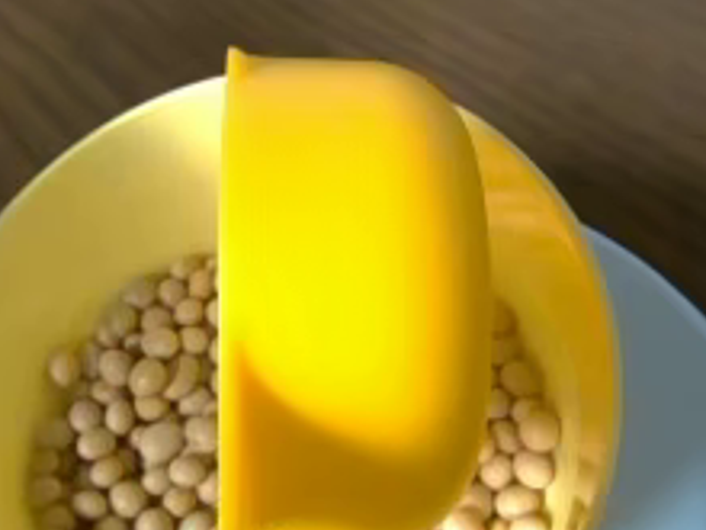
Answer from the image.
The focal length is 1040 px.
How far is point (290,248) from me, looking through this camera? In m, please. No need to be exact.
0.11 meters.

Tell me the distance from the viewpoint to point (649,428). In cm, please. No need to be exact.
19 centimeters.

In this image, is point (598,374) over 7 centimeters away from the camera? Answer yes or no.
Yes.

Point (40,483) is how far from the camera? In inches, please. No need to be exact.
7 inches.

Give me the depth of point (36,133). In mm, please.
306 millimeters.

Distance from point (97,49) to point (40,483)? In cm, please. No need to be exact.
17 centimeters.

